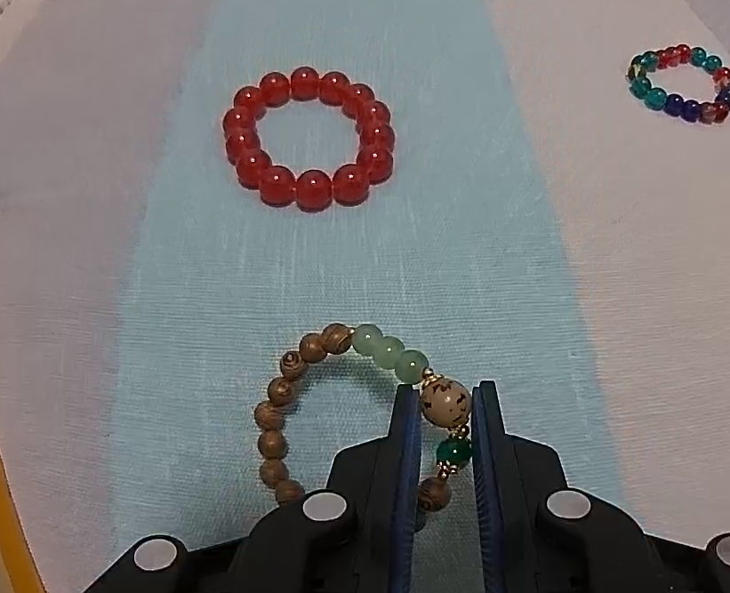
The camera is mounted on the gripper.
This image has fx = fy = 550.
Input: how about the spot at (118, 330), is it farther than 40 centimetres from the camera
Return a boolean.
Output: False
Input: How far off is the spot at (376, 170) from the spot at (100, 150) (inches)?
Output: 4.8
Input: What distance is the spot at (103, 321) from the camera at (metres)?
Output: 0.172
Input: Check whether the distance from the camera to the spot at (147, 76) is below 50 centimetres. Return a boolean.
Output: True
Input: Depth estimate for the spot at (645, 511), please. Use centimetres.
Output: 13.5
